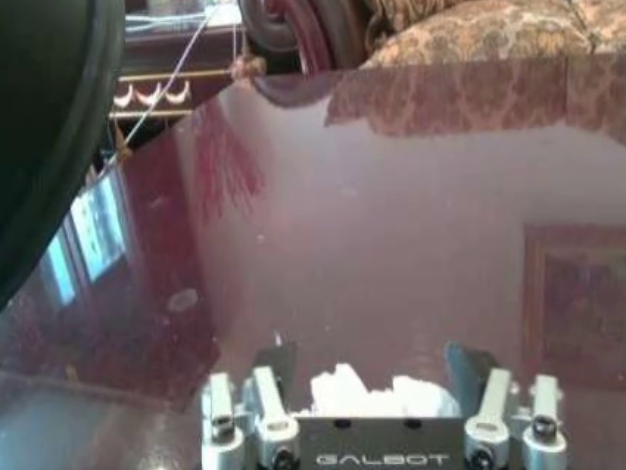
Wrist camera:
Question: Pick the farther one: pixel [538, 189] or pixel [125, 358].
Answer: Pixel [538, 189].

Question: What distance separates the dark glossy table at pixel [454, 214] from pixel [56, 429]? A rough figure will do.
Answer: ~28 centimetres.

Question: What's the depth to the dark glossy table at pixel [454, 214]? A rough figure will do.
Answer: ~37 centimetres.

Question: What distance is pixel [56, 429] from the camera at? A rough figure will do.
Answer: ~27 centimetres.

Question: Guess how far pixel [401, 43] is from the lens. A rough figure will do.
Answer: ~116 centimetres.

